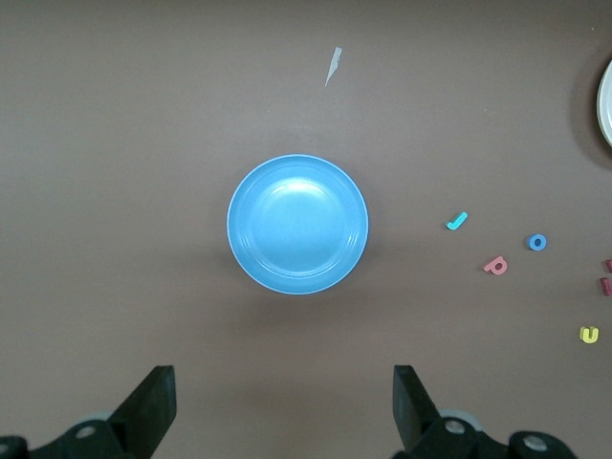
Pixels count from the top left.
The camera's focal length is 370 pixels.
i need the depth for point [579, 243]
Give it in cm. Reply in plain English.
About 55.3 cm.
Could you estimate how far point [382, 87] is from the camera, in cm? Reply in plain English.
I'd say 51.9 cm.
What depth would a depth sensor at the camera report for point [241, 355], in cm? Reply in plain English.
That's 57.2 cm.
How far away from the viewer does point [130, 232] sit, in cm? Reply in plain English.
54.4 cm from the camera.
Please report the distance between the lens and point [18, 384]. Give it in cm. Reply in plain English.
That's 57.5 cm.
